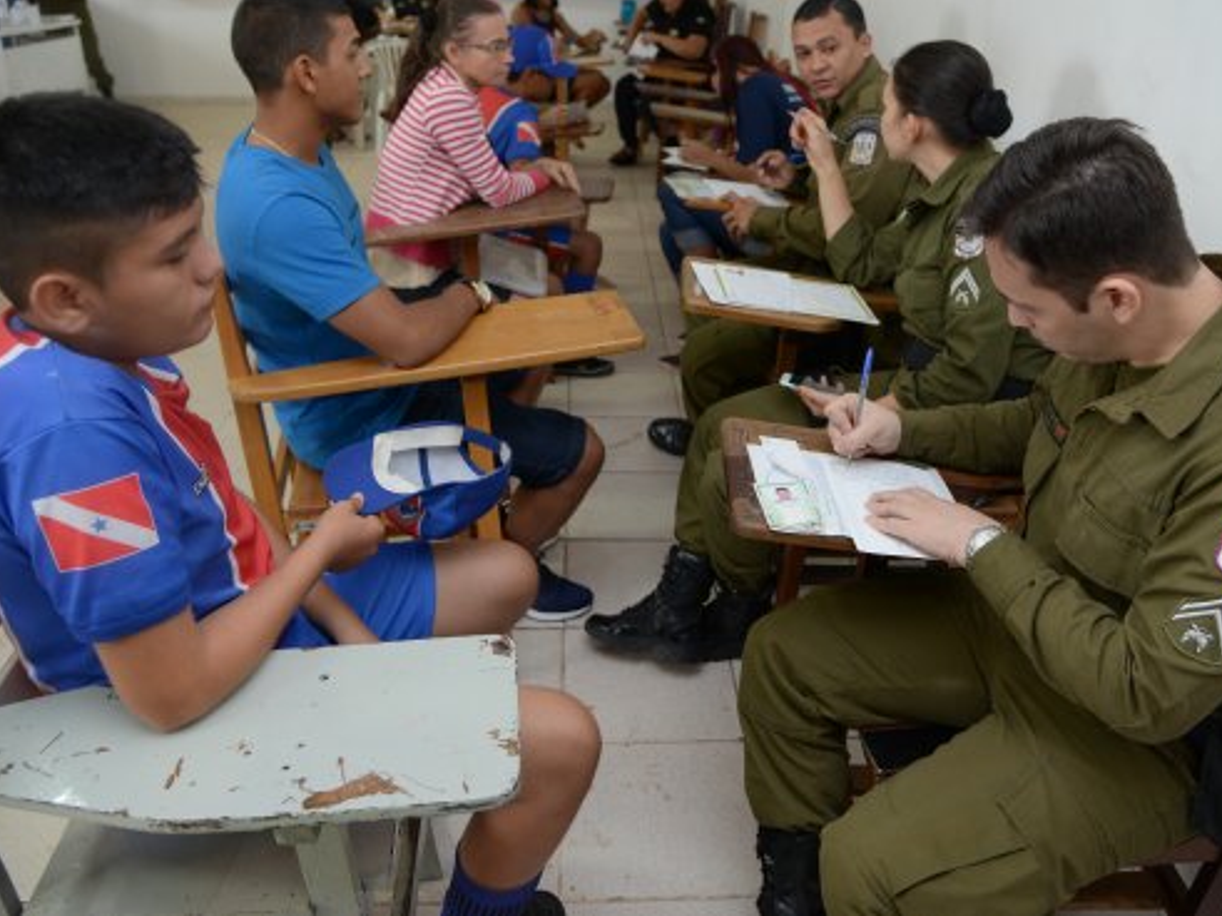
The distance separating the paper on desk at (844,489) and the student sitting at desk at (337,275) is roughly seventy-eight centimetres.
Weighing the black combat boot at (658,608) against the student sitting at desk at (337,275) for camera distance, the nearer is the student sitting at desk.
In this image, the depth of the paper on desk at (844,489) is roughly one hundred fifty-three centimetres.
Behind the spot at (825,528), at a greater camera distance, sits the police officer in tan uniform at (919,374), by forty-one centimetres.
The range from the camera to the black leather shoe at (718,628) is two hundred eight centimetres.
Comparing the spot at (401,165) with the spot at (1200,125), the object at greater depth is the spot at (401,165).
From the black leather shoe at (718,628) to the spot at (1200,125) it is one hundred eleven centimetres.
